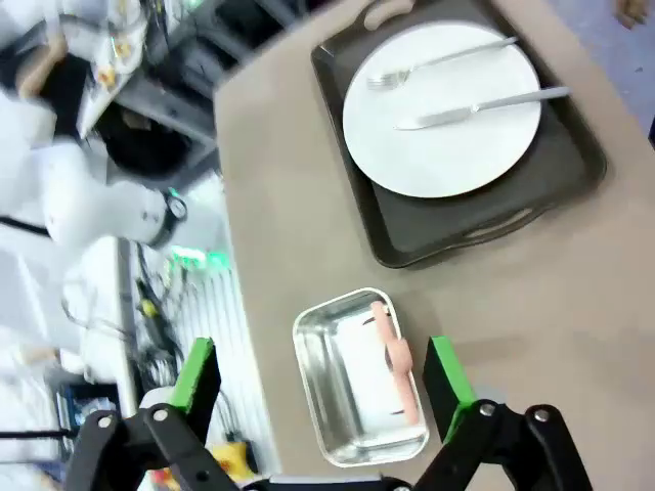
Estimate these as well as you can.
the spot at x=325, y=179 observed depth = 508 mm.
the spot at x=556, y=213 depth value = 346 mm.
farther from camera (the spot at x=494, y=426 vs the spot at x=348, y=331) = The spot at x=348, y=331.
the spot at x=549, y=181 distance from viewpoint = 350 mm.
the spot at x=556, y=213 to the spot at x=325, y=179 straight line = 302 mm.
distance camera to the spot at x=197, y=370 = 132 mm.
